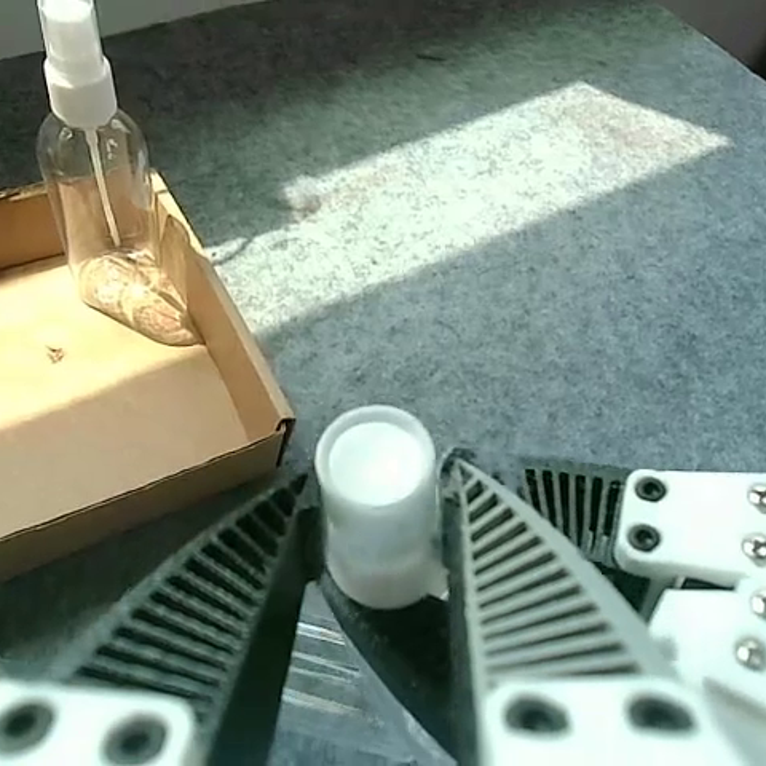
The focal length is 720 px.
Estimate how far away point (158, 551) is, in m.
0.28
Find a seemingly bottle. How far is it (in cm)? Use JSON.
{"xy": [93, 150], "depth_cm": 26.3}
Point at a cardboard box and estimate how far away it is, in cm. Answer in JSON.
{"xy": [15, 430], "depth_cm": 29.6}
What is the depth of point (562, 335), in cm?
36.7
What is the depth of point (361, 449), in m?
0.13
